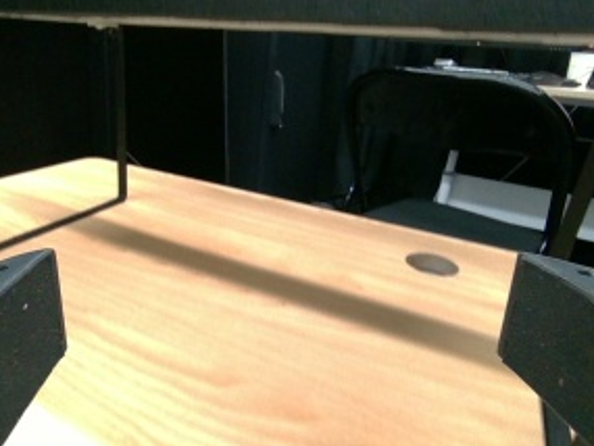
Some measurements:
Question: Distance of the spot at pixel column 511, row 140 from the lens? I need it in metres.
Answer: Roughly 0.718m from the viewpoint.

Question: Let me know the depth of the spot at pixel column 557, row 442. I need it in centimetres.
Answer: About 22.8cm.

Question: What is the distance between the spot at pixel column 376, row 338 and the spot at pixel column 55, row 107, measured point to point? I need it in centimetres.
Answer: About 131.8cm apart.

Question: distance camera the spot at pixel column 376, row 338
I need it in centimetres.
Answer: The depth is 29.4cm.

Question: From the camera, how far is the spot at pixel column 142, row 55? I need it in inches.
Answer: The camera is 53.6in from the spot at pixel column 142, row 55.

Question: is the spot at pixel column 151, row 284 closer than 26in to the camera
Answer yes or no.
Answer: yes

